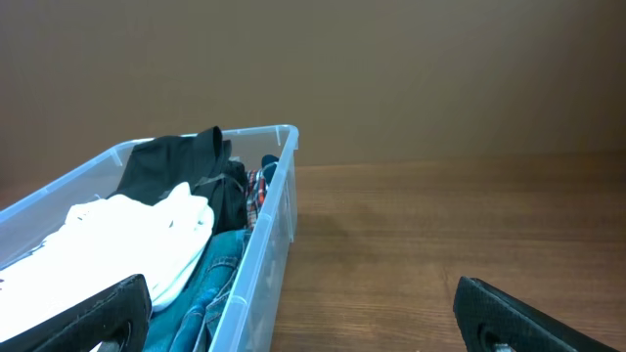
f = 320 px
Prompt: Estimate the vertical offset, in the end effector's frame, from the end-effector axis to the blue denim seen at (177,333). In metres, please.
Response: Move the gripper 0.103 metres down.

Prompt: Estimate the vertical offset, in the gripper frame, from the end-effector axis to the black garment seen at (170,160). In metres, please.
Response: It's 0.085 metres down.

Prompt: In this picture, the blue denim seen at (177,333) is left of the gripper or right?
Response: For the blue denim seen at (177,333), it's left.

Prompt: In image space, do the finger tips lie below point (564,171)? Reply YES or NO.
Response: YES.

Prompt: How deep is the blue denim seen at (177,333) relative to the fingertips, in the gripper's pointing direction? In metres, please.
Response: 0.067 metres forward.

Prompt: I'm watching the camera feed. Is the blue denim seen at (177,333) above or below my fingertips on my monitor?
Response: In the shot, the blue denim seen at (177,333) is below the fingertips.

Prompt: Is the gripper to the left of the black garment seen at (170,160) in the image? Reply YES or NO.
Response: NO

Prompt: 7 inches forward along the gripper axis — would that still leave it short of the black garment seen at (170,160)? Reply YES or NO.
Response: YES

